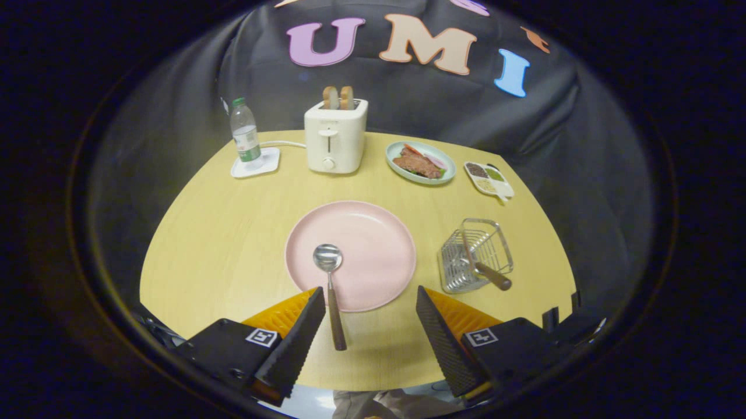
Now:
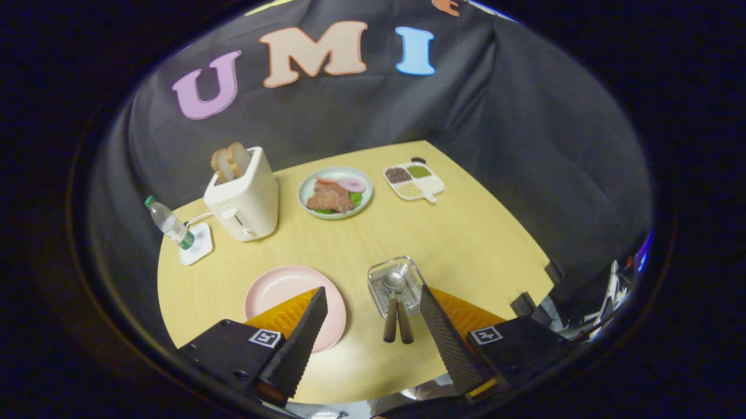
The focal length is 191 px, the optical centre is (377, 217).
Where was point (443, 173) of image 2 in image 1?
[513, 184]
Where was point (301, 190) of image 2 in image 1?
[389, 149]
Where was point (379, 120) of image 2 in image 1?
[469, 122]
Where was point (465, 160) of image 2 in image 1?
[526, 186]
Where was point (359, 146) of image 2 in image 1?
[443, 139]
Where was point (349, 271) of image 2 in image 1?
[421, 232]
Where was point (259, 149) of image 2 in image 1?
[365, 101]
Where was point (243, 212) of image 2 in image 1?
[340, 138]
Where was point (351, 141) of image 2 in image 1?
[438, 132]
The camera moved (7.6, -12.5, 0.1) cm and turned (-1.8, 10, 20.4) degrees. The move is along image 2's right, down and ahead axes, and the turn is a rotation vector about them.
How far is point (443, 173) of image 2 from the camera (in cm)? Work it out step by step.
Match in image 1: (513, 184)
Lens distortion: too large to triangulate
Depth by eye ≈ 62.7 cm
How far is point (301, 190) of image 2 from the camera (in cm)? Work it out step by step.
Match in image 1: (389, 149)
Lens distortion: too large to triangulate
Depth by eye ≈ 48.2 cm
